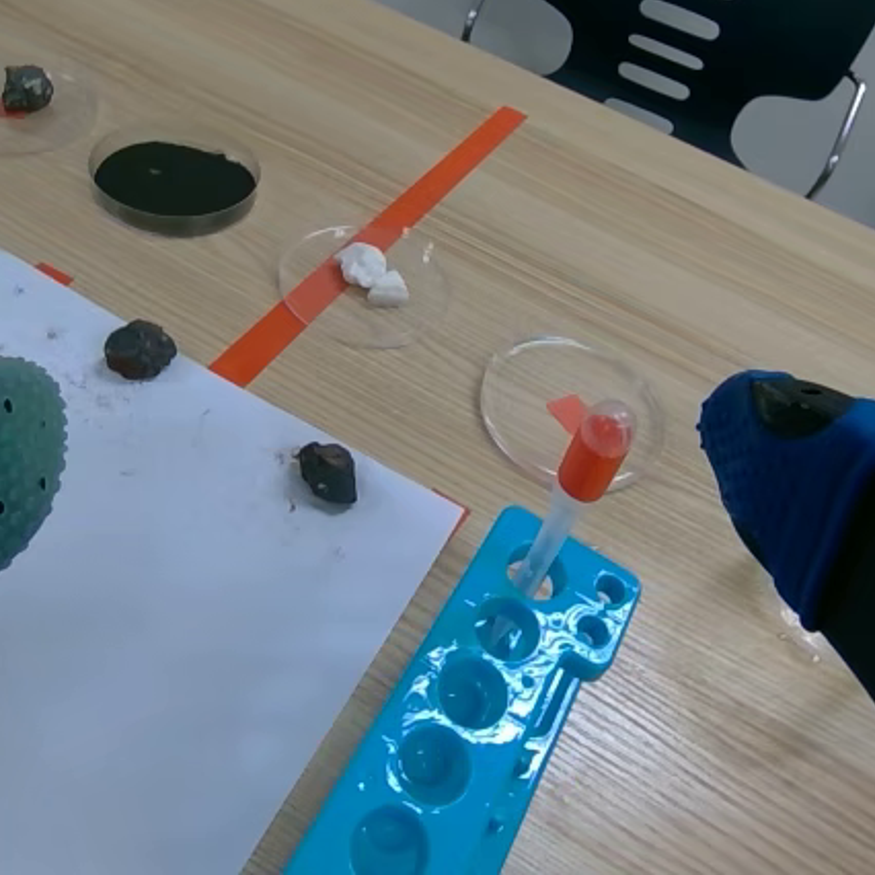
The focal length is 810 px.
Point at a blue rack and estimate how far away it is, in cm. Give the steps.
Position in the image: (467, 734)
Edge pixels: (396, 686), (542, 775)
Apparent size = sqrt((542 - 396)^2 + (775 - 686)^2) = 171 px
Real size: about 4.4 cm
Depth = focal length * real size / apparent size = 810 * 4.4 / 171 = 20.8 cm
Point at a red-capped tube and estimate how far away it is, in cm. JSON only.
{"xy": [582, 475], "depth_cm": 19.1}
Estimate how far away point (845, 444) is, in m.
0.088
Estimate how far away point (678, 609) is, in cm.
32.5
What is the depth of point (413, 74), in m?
0.561
